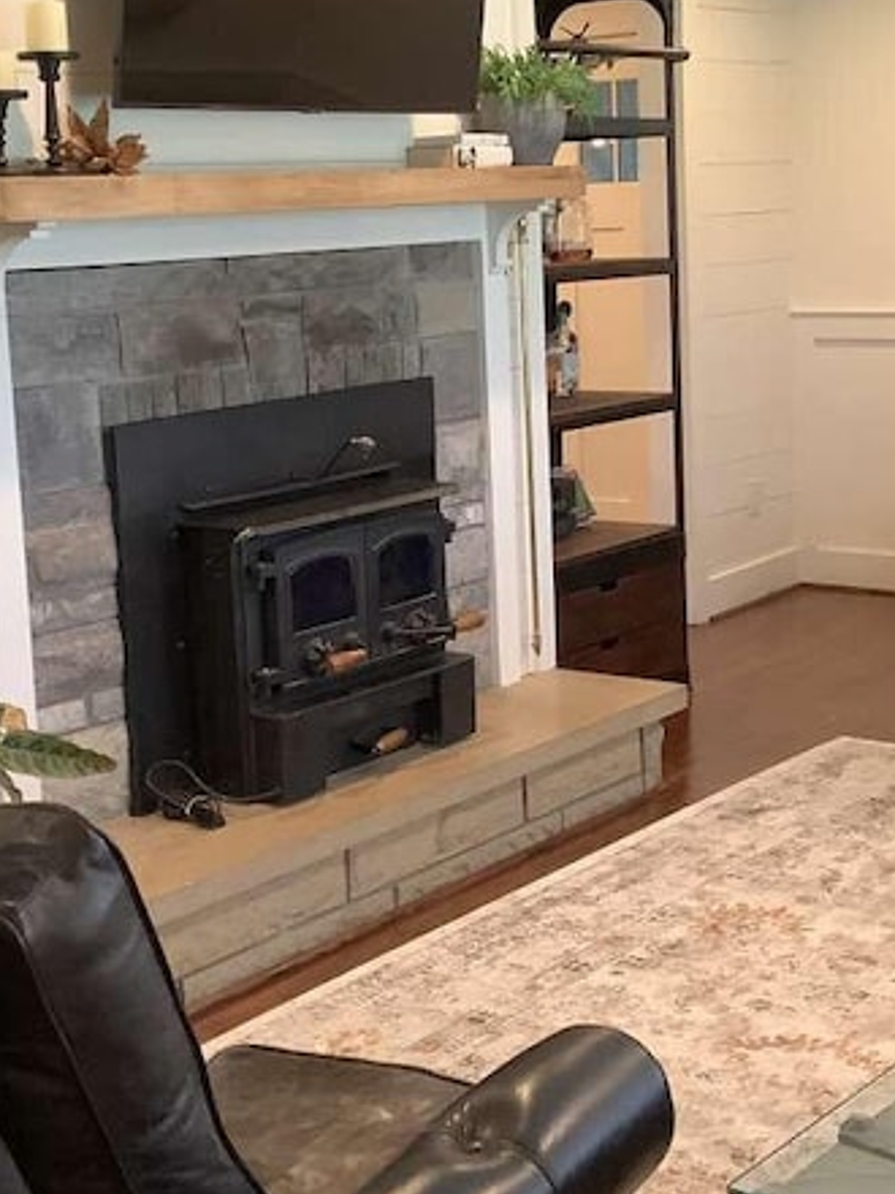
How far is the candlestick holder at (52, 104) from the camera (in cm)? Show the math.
Edges: (54, 49), (48, 172)
Physical size ≈ 21.9 cm
Size in pixels = √((54 − 48)² + (172 − 49)²) = 123 px
Focal length ≈ 1990 px
Distance = focal length × physical size ÷ size in pixels = 1990 × 21.9 ÷ 123 = 354.3 cm
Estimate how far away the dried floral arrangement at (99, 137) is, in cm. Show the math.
Edges: (62, 149), (147, 149)
Physical size ≈ 15.4 cm
Size in pixels = 147 − 62 = 85 px
Distance = focal length × physical size ÷ size in pixels = 1990 × 15.4 ÷ 85 = 360.5 cm
